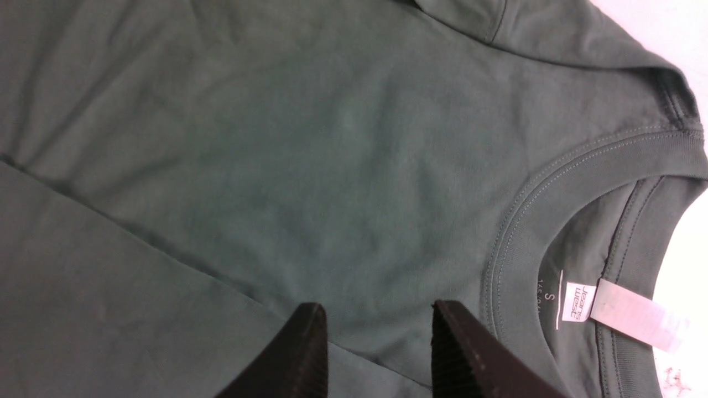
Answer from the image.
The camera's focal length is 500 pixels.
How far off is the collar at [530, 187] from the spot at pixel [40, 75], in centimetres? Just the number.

26.2

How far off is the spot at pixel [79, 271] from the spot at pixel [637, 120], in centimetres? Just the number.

30.4

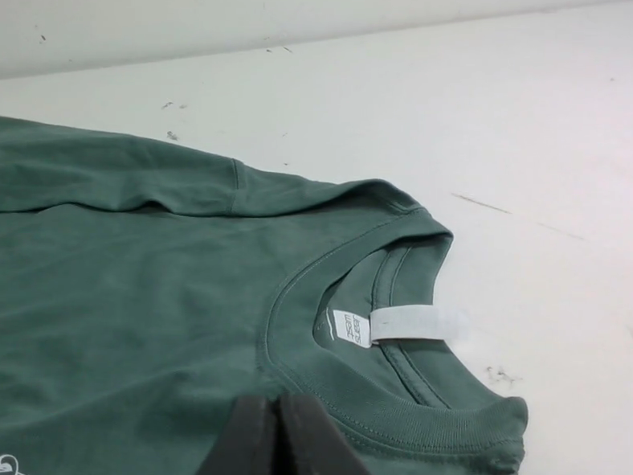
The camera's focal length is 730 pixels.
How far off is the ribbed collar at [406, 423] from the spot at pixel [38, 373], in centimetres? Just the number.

18.2

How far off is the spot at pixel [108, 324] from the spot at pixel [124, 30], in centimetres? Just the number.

43.5

